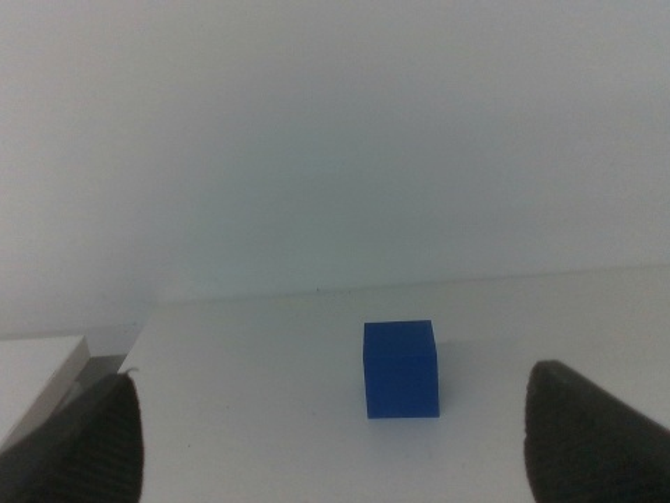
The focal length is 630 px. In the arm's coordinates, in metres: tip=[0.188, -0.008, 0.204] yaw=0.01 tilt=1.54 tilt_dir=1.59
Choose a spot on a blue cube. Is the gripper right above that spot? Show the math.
Blue cube: pixel (398, 344)
Going straight down, the gripper lands: below the picture
Error right in the picture ≈ 0.047 m
Error up in the picture ≈ 0.285 m
Picture right, in the arm's axes = (cos(yaw), sin(yaw)) = (cos(0.01), sin(0.01)) = (1.000, 0.010)
Picture up, in the arm's axes = (-sin(yaw), cos(yaw)) = (-0.010, 1.000)
Move = error right * picture right + error up * picture up = 0.047 * (1.000, 0.010) + 0.285 * (-0.010, 1.000) = (0.044, 0.285) m
Goal = tip + move = (0.188, -0.008) + (0.044, 0.285) = (0.232, 0.277) m
Length of the move = sqrt(0.044^2 + 0.285^2) = 0.288 m
Lined up (within 0.02 m)? 0.288 >= 0.02, so no
